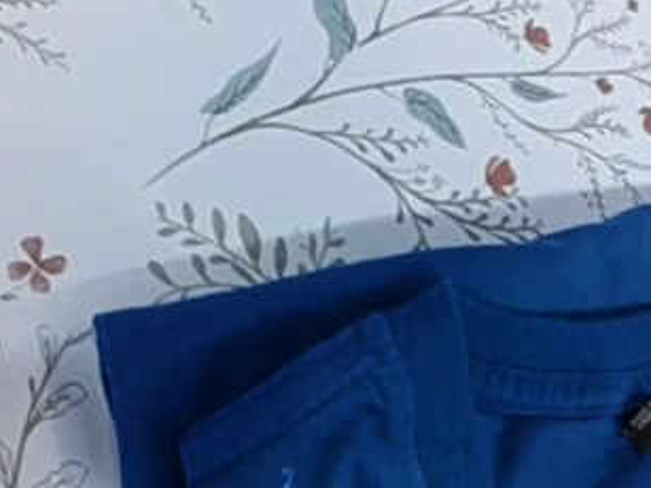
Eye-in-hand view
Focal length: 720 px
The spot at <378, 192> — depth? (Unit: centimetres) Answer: Approximately 18.6 cm
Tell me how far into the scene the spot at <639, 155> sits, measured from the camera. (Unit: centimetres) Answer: Approximately 23.3 cm
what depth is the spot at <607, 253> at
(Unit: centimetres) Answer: Approximately 19.5 cm
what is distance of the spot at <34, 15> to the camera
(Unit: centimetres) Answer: Approximately 15.6 cm
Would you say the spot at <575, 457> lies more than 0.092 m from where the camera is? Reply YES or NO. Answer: YES
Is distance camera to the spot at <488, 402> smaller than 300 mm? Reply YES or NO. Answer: YES
